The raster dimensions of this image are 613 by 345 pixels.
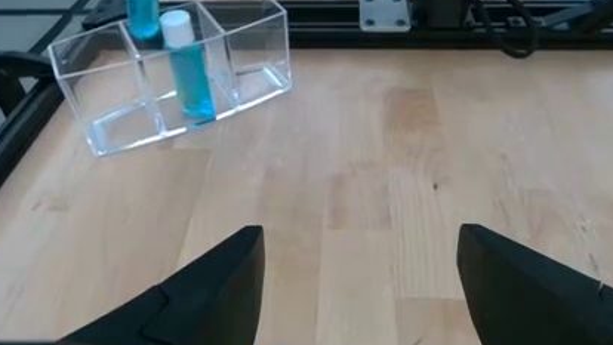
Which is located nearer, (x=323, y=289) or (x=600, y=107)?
(x=323, y=289)

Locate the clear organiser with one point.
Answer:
(171, 79)

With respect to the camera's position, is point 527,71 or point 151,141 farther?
point 527,71

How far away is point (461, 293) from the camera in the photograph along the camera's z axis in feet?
0.951

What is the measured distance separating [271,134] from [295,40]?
137 mm

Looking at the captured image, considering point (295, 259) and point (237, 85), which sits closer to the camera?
point (295, 259)

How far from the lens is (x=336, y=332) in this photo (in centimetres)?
27.7

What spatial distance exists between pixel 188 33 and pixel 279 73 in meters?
0.111

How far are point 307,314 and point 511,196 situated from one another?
170 mm

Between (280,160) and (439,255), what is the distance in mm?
140

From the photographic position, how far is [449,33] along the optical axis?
0.469m

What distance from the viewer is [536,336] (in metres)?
0.075

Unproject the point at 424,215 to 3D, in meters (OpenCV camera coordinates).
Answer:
(0.082, 0.030, 0.333)

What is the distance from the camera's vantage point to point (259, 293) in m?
0.100

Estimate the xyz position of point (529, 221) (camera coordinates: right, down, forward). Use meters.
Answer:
(0.152, 0.033, 0.324)

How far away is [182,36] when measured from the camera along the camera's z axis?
1.183 feet

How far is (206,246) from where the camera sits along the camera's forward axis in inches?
12.76

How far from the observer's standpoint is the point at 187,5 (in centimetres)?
52.6
